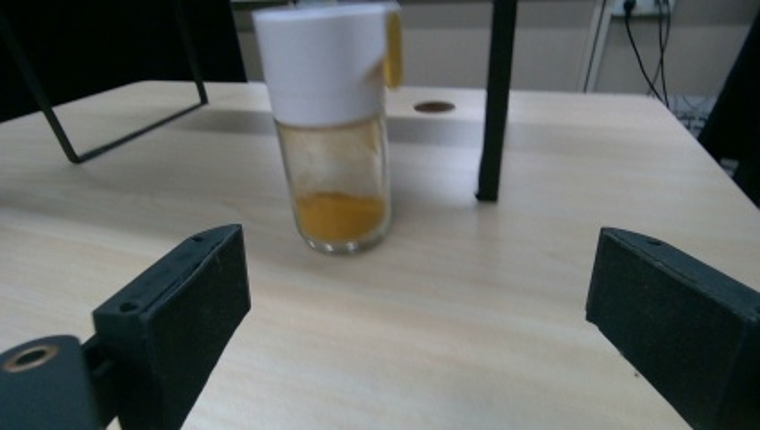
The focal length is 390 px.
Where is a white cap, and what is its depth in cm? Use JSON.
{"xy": [319, 42], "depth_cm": 18.3}
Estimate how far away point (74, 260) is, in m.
0.265
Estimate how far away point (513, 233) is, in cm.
27.1
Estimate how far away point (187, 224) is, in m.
0.297
